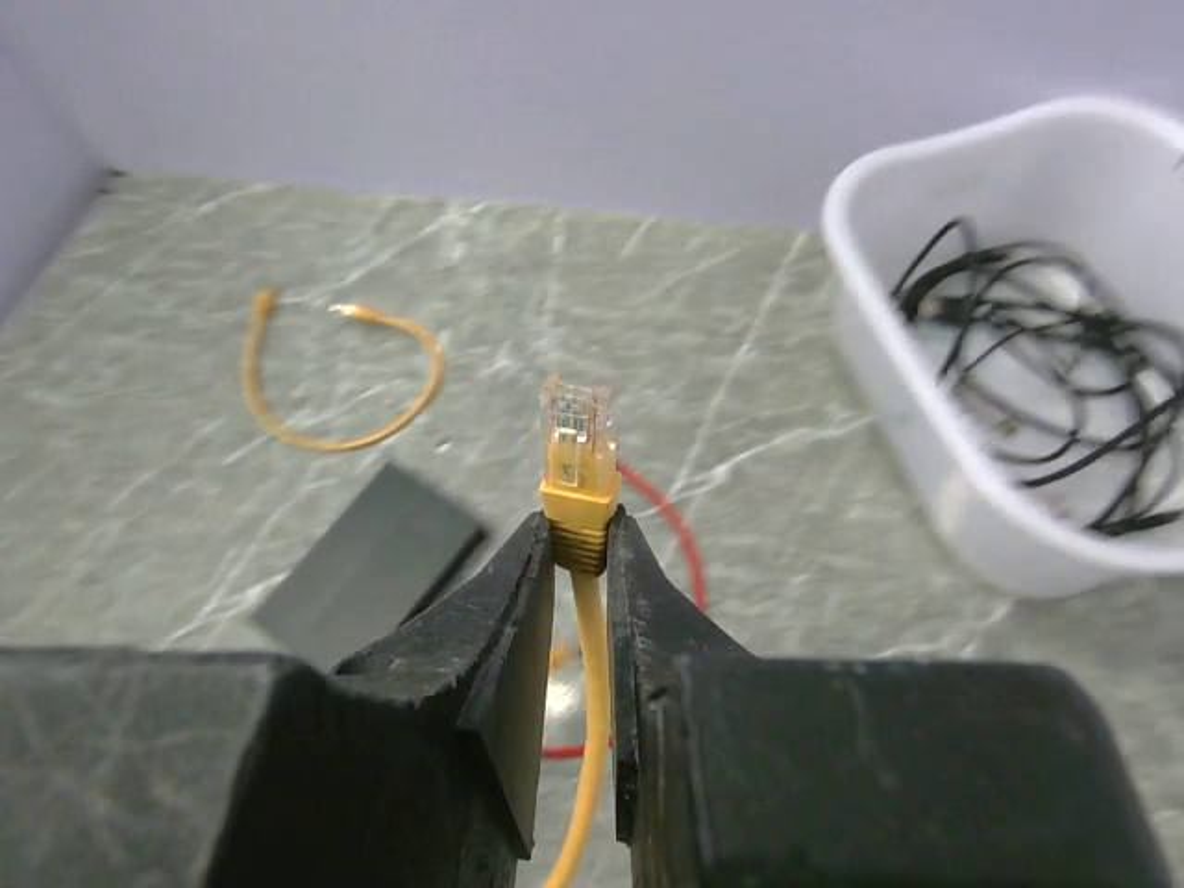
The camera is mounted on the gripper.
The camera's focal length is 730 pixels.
Write the position of the yellow plug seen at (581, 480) relative to the camera as x, y, z, in centimeters, using the axes x forward, y right, z up.

(13.4, -0.4, -0.7)

